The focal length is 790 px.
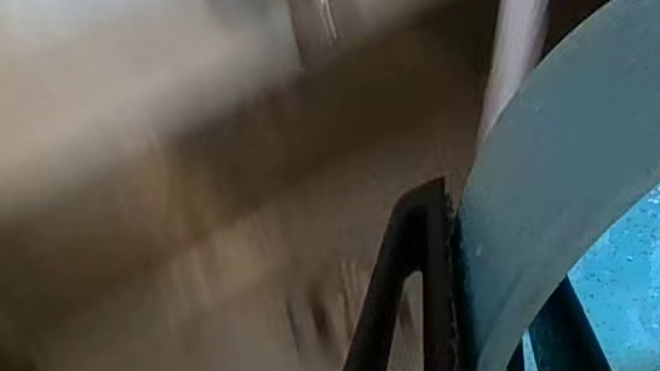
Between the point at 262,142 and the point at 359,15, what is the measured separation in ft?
0.38

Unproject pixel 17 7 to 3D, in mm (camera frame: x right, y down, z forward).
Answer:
(-181, -103, 479)

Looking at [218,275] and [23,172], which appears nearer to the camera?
[23,172]

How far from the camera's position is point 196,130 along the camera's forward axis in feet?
1.68

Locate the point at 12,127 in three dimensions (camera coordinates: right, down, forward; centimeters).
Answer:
(-17.1, -3.0, 44.0)

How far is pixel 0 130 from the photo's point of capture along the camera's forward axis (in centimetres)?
43.8

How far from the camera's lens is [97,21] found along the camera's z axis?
480 millimetres

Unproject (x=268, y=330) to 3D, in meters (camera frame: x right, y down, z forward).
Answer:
(-0.047, 0.114, 0.614)

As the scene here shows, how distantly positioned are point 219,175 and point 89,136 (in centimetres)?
13.2

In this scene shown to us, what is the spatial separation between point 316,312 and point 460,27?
25.5cm

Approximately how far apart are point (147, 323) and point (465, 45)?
343mm

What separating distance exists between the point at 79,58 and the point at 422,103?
1.050 ft

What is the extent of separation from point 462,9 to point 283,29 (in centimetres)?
17.8

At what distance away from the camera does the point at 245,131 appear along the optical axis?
553 millimetres

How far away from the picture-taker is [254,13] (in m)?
0.49

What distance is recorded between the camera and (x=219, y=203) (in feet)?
1.96

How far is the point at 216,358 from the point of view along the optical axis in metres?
0.60

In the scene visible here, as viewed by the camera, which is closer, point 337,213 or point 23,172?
point 23,172

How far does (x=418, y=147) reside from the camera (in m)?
0.71

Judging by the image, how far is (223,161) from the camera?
560 millimetres
